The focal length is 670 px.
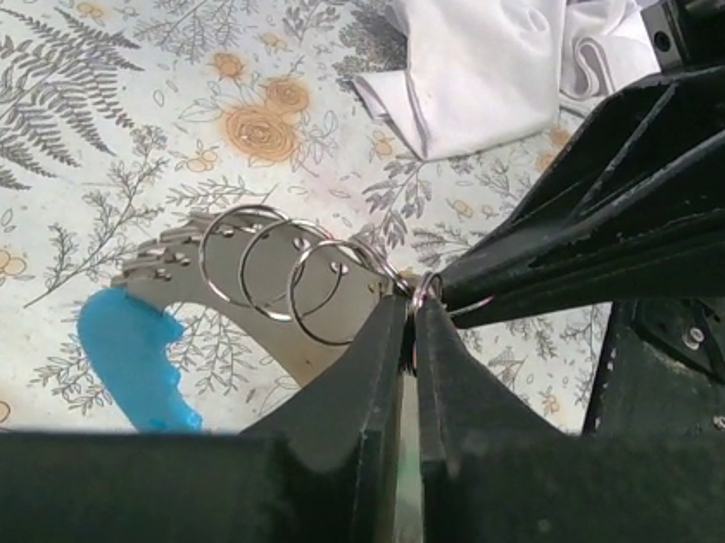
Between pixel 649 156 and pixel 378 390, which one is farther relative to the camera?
pixel 649 156

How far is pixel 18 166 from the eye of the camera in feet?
1.024

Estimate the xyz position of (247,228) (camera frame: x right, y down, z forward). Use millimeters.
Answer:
(-27, -10, 160)

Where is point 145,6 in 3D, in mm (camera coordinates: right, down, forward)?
(-130, -160, 405)

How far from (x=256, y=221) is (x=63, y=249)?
0.172m

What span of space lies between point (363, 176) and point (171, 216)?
0.116 metres

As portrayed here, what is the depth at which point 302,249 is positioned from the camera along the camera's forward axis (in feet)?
0.512

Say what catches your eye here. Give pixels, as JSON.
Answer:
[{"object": "keyring", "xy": [423, 295]}]

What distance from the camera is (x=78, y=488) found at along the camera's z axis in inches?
1.38

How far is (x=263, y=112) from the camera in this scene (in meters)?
0.391

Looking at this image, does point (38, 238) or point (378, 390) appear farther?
point (38, 238)

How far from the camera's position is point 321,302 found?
0.517 ft

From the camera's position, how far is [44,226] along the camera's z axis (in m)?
0.300

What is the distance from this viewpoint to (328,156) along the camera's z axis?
39.2cm

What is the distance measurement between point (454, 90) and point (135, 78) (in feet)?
0.673

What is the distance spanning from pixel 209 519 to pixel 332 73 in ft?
1.401

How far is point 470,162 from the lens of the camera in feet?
1.439
